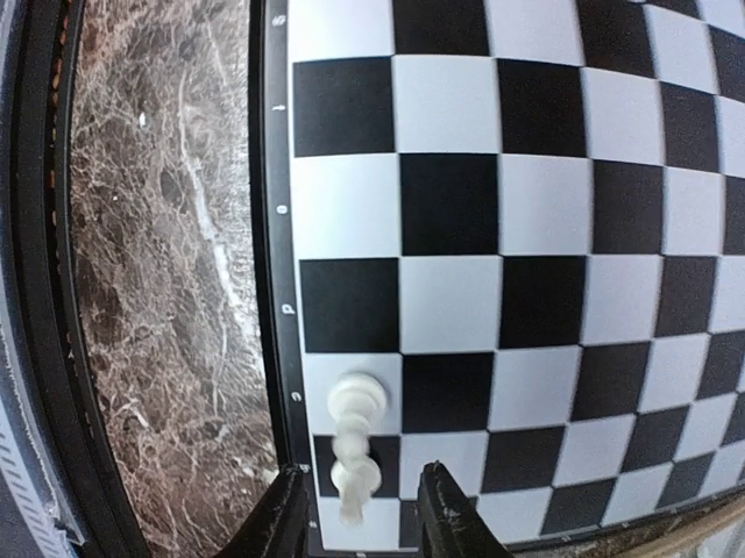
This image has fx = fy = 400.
<question>Across and up/down, how far is the board at 454,302 from where the TCP is pointing in m? Format: JSON Count right and up as positive.</question>
<answer>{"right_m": 0.028, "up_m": 0.028}</answer>
